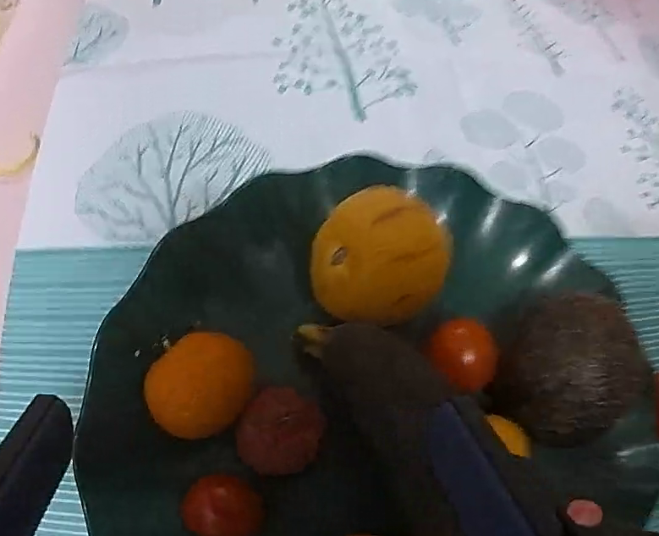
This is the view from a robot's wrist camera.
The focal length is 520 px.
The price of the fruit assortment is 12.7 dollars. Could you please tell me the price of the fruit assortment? 12.7 dollars
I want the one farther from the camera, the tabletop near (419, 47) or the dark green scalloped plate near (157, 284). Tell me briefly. The farther one is the tabletop.
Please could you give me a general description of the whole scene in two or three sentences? A dark green dish with a wavy rim holds a mix of round items in orange, yellow, red and brown, along with a long dark item that has a yellowish tip. The dish rests on a cloth printed with pale trees. Dark parts of the gripper reach in from the lower edges of the view.
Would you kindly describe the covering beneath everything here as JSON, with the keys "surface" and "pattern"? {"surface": "tablecloth", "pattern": "white with pale tree and leaf prints, and a teal striped area"}
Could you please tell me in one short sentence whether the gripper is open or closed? The gripper is open.
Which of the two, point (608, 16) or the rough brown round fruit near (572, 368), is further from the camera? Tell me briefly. point (608, 16)
